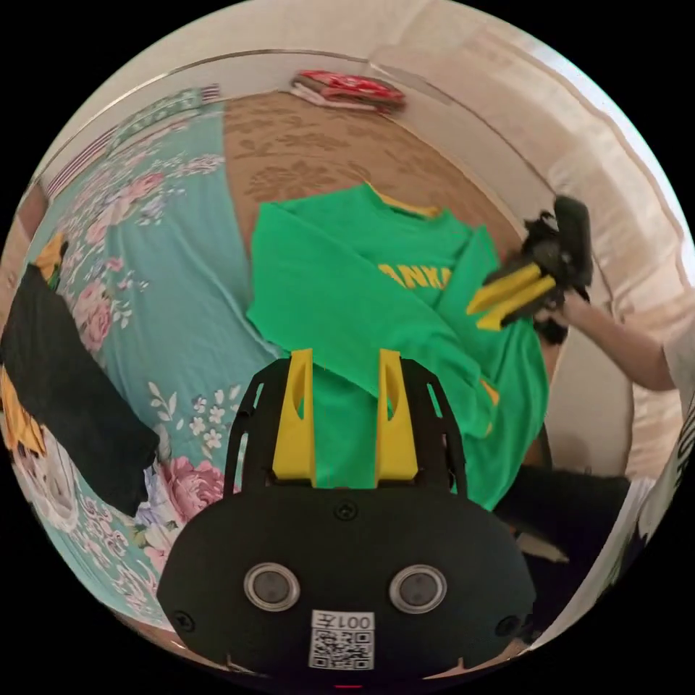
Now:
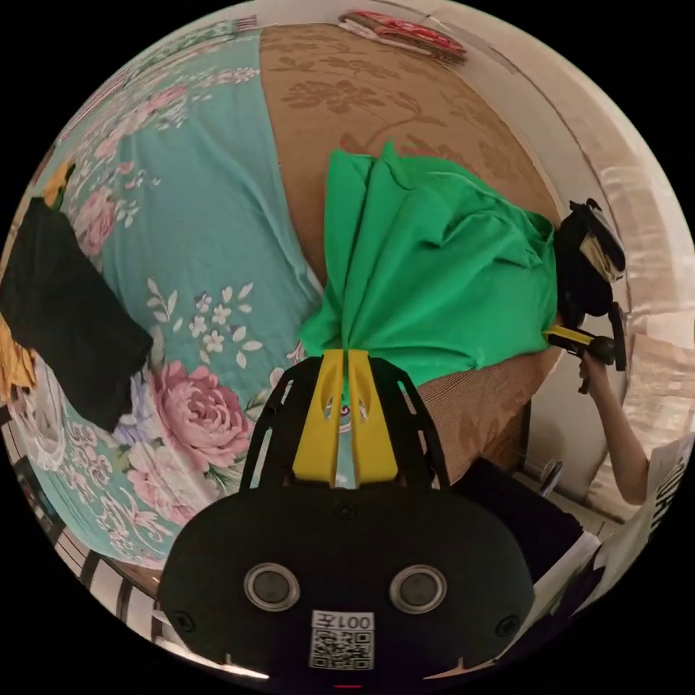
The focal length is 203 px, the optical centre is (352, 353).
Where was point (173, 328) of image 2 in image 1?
[176, 427]
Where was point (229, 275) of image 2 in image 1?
[219, 379]
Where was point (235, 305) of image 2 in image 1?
[227, 406]
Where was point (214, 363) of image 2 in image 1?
[215, 458]
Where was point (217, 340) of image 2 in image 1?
[216, 437]
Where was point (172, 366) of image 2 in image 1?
[179, 461]
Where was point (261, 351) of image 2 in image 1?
hidden
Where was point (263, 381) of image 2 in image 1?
hidden
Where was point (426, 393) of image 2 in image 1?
hidden
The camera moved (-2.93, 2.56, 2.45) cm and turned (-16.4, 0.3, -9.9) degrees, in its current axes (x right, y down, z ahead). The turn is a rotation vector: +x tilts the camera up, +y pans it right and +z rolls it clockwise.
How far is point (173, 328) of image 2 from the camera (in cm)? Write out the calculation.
In image 1: (176, 427)
Lens distortion: too large to triangulate
Estimated depth ≈ 17.2 cm
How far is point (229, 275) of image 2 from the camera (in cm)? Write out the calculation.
In image 1: (219, 379)
Lens distortion: too large to triangulate
Estimated depth ≈ 18.8 cm
